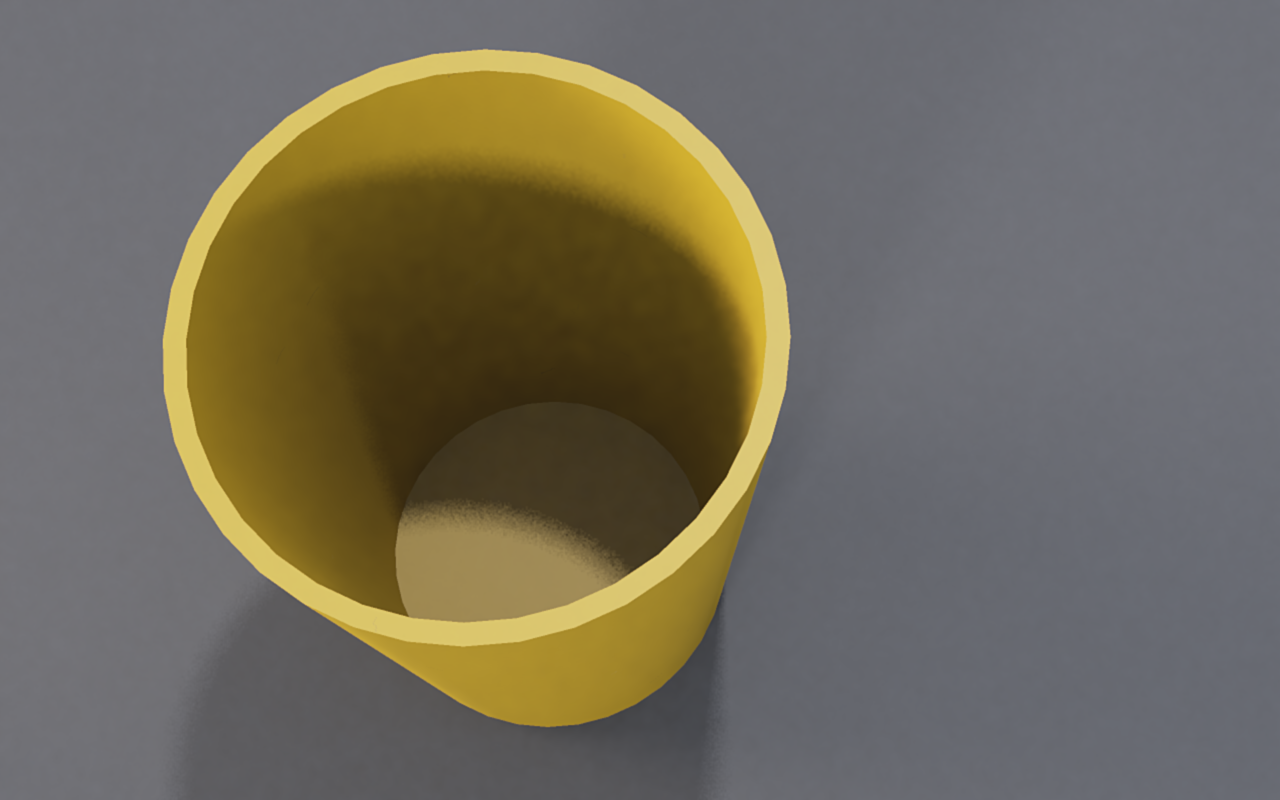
(1) what is distance of pixel (355, 462) to the camera
In centimetres, please. Round it. Use a full sentence.
Solution: Pixel (355, 462) has a depth from the camera of 45 cm.
(2) What's the depth of pixel (490, 309) in this frame, in centimetres? Round it. Use a full sentence.
Solution: From the viewpoint of this photo, pixel (490, 309) is 45 cm away.
(3) What's the range from the camera to the cup seen at (486, 374), in centimetres? Round it. Use a full sentence.
Solution: The camera is separated from the cup seen at (486, 374) by 47 cm.
(4) how far away is pixel (655, 564) from the cup seen at (486, 374)
In centimetres, please. Round it. Use a full sentence.
Solution: A string stretched from the cup seen at (486, 374) to pixel (655, 564) would measure 11 cm.
